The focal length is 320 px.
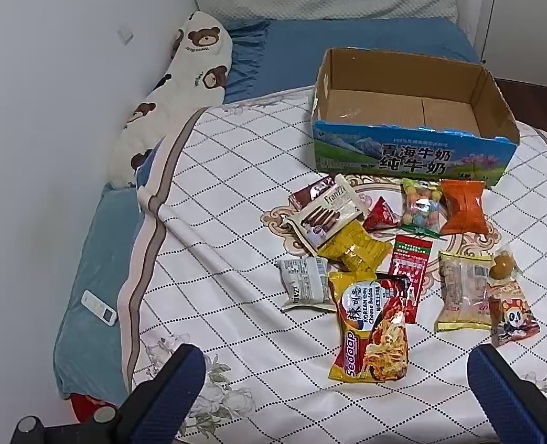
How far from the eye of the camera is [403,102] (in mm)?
609

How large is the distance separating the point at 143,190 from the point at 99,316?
498mm

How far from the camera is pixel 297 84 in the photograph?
1.42 meters

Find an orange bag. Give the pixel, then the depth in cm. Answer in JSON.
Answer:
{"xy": [462, 208], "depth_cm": 44.3}

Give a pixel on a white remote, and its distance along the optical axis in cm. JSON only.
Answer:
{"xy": [99, 307], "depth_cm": 82.8}

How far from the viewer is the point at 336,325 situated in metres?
0.45

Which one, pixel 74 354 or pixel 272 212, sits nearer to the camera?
pixel 272 212

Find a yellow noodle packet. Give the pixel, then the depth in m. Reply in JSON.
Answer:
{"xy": [371, 331], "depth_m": 0.410}

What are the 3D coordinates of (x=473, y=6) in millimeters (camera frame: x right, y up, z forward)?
(875, 1077, 1063)

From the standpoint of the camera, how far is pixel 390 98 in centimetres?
62.3

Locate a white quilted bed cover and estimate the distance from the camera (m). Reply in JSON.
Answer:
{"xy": [227, 231], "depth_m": 0.511}

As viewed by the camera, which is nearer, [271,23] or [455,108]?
[455,108]

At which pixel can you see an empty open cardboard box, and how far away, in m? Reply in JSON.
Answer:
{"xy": [410, 158], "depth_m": 0.471}

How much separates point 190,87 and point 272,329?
1232mm

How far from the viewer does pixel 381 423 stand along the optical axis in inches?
12.96

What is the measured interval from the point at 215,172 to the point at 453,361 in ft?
1.63

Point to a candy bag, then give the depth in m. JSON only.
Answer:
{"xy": [418, 205], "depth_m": 0.484}

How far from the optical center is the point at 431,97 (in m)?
0.60

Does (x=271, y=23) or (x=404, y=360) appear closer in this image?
(x=404, y=360)

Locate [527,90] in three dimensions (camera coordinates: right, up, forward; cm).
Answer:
(155.4, 90.7, 146.0)

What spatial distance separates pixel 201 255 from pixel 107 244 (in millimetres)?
703

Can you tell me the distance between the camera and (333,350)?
1.433 ft

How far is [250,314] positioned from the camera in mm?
462
